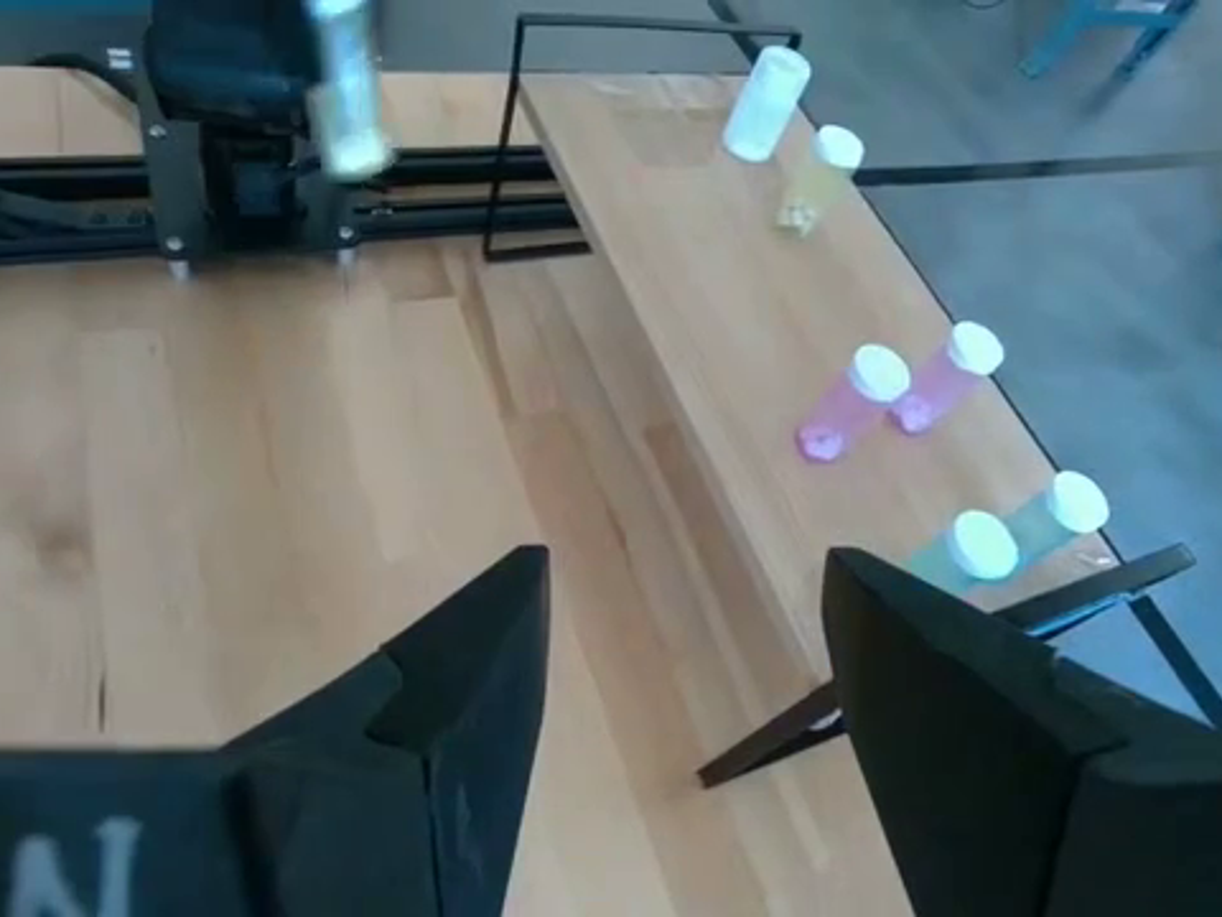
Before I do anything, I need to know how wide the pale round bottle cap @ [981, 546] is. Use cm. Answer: Roughly 2.7 centimetres
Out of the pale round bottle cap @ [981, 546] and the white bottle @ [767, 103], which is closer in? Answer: The pale round bottle cap
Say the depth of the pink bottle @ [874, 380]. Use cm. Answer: Roughly 35.5 centimetres
